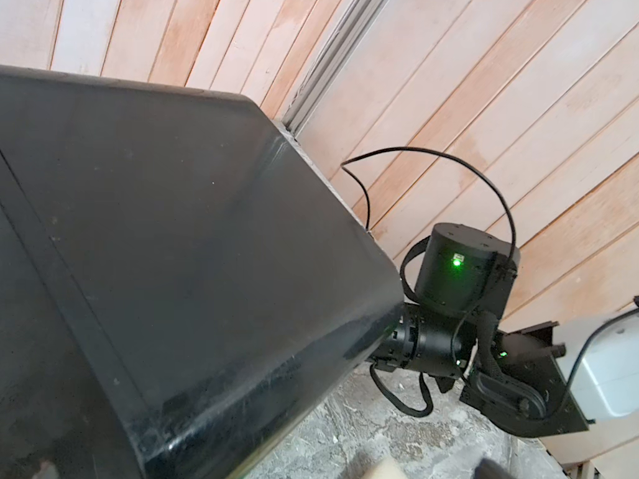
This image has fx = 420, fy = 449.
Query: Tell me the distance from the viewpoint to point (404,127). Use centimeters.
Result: about 75.7 cm
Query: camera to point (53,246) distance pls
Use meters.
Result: about 0.117 m
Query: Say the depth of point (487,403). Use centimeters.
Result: about 34.3 cm
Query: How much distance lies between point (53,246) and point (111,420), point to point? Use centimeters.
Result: about 5.2 cm
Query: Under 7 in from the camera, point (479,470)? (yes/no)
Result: yes
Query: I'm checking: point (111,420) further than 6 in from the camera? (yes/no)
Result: no
